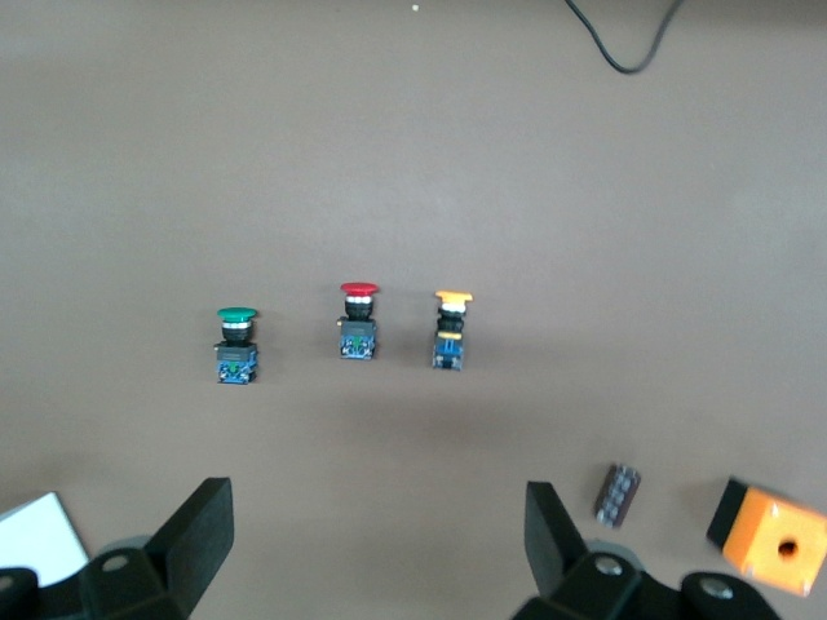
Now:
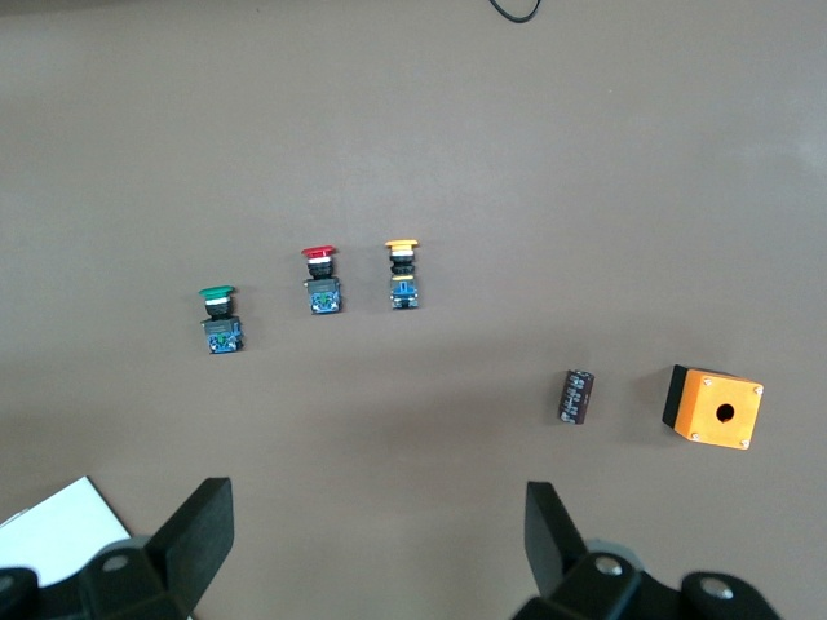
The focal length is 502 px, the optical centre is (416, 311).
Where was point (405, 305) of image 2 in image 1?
[446, 365]
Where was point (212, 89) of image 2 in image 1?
[271, 89]
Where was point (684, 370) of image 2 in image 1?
[743, 486]
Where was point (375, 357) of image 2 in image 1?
[401, 414]
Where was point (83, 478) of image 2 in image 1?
[50, 494]
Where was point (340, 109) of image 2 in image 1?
[410, 134]
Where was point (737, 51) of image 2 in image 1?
out of view
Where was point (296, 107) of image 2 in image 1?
[362, 124]
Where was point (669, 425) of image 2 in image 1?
[716, 544]
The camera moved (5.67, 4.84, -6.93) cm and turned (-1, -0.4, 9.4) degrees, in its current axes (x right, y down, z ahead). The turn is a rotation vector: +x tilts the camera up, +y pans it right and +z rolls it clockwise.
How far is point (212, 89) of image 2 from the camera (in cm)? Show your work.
Same point in image 1: (271, 89)
Lens distortion: small
Without the rotation = (271, 89) rotated by (1, 0.4, -9.4) degrees = (239, 106)
Disparity in x = 239 - 212 = 27 px
Pixels from centre = 239 - 416 = -177 px
Depth = (focal length * move right - pixels from centre * move ahead) / disparity = (502 * 5.67 - (-177) * (-6.93)) / 27 = (2846.34 - 1226.61) / 27 = 1619.73 / 27 = 60.0 cm
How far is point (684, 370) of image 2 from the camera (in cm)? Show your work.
Same point in image 1: (743, 486)
Lens distortion: small
Without the rotation = (743, 486) rotated by (1, 0.4, -9.4) degrees = (770, 421)
Disparity in x = 770 - 684 = 86 px
Pixels from centre = 770 - 416 = 354 px
Depth = (focal length * move right - pixels from centre * move ahead) / disparity = (502 * 5.67 - 354 * (-6.93)) / 86 = (2846.34 - (-2453.22)) / 86 = 5299.56 / 86 = 61.6 cm
